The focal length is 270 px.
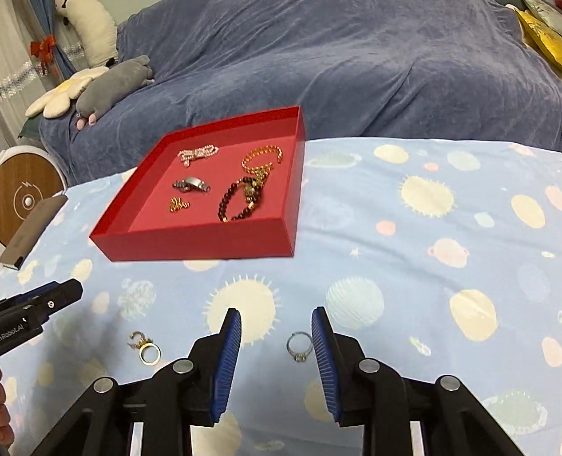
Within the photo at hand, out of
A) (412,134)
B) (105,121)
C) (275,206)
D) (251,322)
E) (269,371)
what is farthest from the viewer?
(105,121)

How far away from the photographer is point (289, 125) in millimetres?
401

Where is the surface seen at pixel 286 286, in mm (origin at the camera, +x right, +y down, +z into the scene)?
(5, 50, 232)

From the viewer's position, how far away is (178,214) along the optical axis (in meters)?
0.340

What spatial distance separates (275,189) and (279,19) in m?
1.017

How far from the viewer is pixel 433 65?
2.068ft

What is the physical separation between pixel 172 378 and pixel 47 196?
4.474 feet

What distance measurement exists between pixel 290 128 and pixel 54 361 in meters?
0.458

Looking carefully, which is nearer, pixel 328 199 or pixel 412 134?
pixel 328 199

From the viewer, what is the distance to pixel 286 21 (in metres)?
0.904

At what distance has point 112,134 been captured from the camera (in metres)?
0.900

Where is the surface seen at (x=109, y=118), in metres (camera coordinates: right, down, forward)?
(-0.711, -0.471, 0.918)

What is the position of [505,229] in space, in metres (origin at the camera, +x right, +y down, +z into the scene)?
(0.237, -0.003, 0.216)

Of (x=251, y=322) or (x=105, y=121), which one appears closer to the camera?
(x=251, y=322)

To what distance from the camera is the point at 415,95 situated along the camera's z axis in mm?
657

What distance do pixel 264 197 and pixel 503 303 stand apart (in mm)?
276

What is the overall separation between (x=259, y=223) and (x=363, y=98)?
0.653 meters

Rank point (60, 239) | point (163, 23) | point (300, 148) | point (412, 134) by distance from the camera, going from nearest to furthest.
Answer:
point (300, 148) → point (60, 239) → point (412, 134) → point (163, 23)

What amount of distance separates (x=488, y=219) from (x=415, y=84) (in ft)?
1.991

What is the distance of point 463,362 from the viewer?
14.9cm

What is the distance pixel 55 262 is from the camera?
337 mm

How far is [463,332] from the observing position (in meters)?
0.164

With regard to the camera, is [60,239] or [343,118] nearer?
[60,239]
